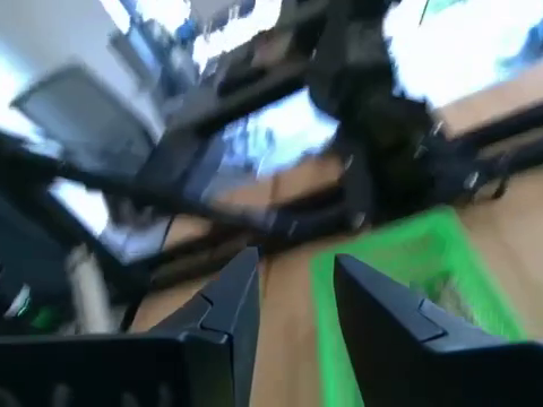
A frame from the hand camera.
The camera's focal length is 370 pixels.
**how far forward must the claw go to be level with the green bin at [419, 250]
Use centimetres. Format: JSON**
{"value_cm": 16.6}

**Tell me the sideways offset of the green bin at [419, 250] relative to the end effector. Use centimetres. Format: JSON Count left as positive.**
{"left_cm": -10.7}

